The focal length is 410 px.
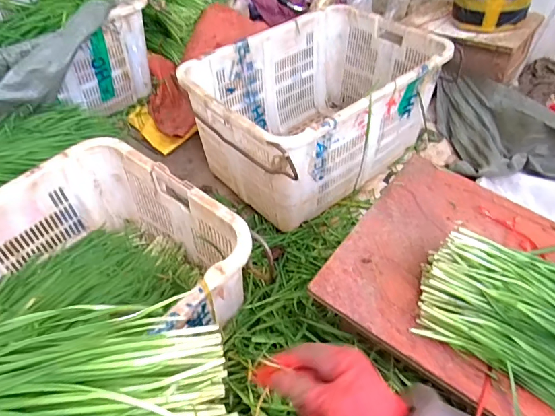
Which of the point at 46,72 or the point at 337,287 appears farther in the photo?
the point at 46,72

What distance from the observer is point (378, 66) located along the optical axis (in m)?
1.457

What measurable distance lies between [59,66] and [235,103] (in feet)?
1.658

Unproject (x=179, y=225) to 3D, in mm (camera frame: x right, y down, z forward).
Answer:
(-213, 39, 903)

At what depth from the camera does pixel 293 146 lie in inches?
35.68

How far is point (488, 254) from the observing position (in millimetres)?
574

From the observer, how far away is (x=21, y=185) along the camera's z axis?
798 mm

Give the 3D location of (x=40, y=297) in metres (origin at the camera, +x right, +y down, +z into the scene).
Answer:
(-0.469, 0.178, 0.822)

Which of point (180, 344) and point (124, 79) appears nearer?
point (180, 344)

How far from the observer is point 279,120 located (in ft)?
5.013

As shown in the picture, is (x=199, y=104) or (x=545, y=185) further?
(x=545, y=185)

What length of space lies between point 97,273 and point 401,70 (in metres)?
1.119

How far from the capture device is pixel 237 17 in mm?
1606

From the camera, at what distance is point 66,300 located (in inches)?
32.45

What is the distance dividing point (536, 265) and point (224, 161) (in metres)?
0.831

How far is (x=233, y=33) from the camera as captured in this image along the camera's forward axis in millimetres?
1589

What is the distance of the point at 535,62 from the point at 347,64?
887 millimetres

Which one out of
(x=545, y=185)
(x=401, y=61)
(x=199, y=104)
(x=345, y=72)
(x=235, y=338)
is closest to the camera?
(x=235, y=338)

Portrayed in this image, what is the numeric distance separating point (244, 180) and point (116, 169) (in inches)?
13.60

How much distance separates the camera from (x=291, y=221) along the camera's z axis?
3.684 feet

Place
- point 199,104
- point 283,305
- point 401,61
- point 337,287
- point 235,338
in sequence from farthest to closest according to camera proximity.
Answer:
point 401,61 > point 199,104 > point 283,305 > point 235,338 > point 337,287

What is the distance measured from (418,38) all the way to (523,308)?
1.001 meters

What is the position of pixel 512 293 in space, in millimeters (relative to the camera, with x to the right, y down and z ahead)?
(312, 114, 549)
